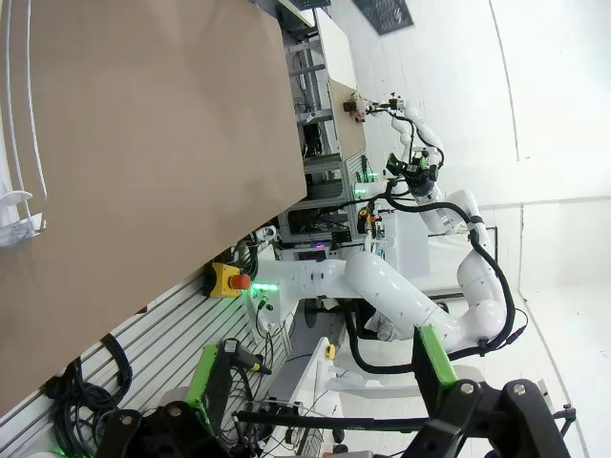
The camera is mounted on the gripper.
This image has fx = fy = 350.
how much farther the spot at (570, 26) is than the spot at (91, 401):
2.42 m
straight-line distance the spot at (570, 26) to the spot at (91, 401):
5.26 m
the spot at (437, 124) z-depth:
3.78 m
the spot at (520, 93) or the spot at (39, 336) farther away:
the spot at (520, 93)
